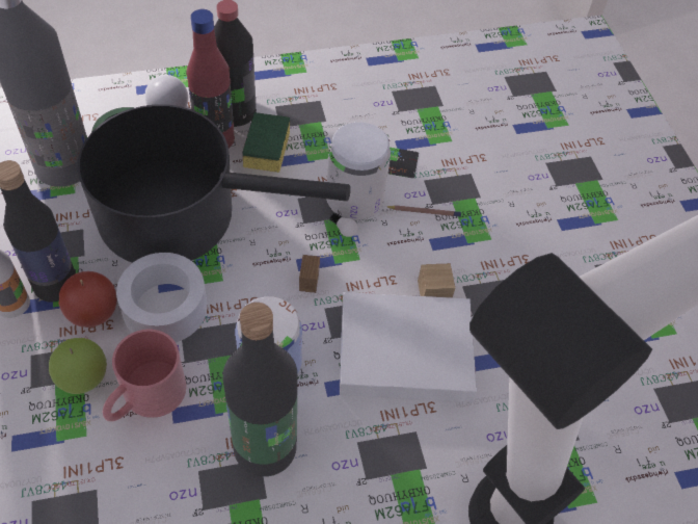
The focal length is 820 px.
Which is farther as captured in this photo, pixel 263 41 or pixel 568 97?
pixel 263 41

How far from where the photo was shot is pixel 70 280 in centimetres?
102.1

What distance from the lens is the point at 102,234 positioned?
3.640ft

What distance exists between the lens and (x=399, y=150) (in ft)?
4.137

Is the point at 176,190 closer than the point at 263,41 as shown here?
Yes

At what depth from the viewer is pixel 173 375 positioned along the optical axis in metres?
0.942

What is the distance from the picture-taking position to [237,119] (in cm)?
125.9

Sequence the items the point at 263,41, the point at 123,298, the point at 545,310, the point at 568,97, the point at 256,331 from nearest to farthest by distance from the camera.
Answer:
the point at 545,310
the point at 256,331
the point at 123,298
the point at 568,97
the point at 263,41

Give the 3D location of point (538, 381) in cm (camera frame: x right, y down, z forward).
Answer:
(10.3, 6.5, 45.4)

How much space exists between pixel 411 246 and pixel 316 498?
0.384 m

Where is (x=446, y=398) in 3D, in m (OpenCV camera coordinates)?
(0.120, 0.169, 1.020)

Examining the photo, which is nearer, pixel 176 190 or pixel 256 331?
pixel 256 331

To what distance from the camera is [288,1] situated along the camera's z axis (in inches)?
94.04

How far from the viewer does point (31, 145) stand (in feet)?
3.662

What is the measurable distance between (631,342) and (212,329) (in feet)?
2.299

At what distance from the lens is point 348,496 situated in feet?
3.114

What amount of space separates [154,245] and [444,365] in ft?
1.332

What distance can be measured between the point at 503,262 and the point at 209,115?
0.466 metres

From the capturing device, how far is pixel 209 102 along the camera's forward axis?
1.151m

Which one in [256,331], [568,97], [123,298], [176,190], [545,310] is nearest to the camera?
[545,310]

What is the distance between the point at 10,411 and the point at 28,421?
2.8 cm

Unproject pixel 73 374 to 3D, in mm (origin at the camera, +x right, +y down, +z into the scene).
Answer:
(-326, 134, 955)

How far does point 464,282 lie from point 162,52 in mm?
1430
